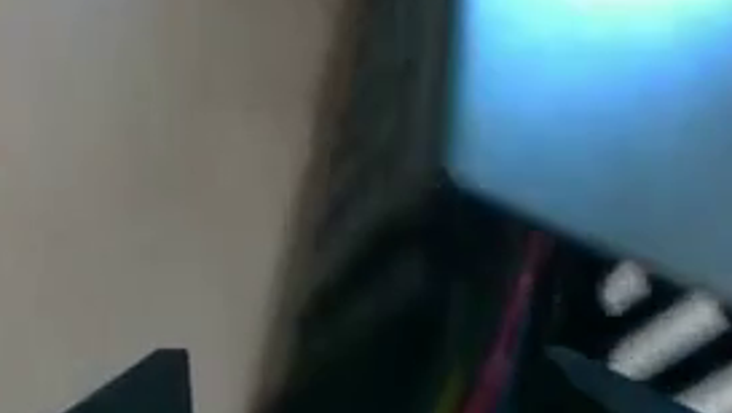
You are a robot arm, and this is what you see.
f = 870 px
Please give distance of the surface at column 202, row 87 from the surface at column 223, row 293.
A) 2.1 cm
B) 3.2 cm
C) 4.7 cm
C
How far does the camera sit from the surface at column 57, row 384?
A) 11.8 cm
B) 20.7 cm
A
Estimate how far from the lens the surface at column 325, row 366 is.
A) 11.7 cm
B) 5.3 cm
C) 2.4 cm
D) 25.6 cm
A
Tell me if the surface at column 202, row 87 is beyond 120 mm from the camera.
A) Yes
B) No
A
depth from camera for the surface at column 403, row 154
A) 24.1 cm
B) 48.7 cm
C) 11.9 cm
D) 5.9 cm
C
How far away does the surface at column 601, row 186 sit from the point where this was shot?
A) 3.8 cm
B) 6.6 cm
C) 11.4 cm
C
